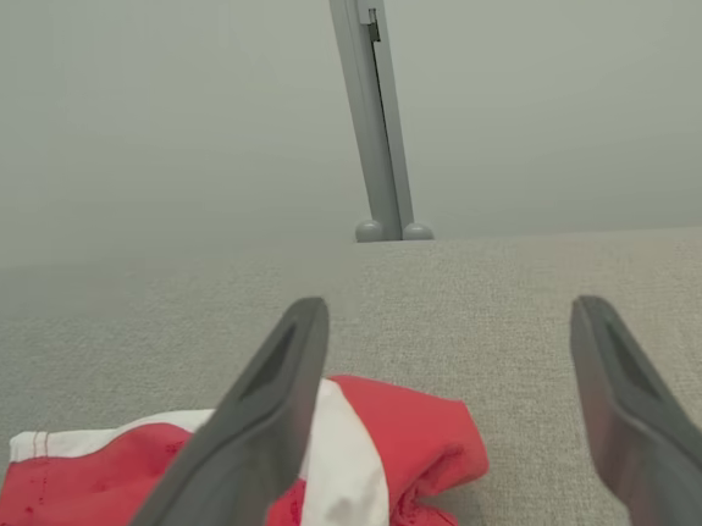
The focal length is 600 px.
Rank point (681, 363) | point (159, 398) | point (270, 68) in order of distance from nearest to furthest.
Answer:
point (681, 363)
point (159, 398)
point (270, 68)

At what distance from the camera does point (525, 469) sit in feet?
0.82

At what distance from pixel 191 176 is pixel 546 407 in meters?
0.67

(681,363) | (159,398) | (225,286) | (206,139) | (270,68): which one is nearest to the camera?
(681,363)

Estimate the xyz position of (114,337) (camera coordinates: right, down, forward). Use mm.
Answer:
(-149, 47, 407)

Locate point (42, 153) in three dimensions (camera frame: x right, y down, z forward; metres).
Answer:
(-0.419, -0.151, 0.886)

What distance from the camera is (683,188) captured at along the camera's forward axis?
65.7 cm

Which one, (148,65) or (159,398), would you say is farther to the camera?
(148,65)

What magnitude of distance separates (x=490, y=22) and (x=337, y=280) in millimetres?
373

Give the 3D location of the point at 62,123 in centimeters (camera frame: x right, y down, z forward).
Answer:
(-37.8, -18.5, 85.4)

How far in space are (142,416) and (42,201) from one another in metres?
0.71

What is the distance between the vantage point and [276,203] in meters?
0.83

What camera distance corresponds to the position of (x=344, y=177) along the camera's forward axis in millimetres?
790

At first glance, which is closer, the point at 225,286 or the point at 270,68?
the point at 225,286

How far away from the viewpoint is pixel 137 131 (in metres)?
0.83

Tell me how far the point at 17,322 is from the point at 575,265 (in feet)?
1.28

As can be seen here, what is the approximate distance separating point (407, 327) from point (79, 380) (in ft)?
0.62

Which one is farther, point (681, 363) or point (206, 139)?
point (206, 139)

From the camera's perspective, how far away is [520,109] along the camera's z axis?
26.27 inches

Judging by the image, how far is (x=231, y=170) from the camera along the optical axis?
0.83m

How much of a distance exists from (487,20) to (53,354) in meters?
0.51

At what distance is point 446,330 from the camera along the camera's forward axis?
34.5cm

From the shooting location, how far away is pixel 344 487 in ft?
0.60
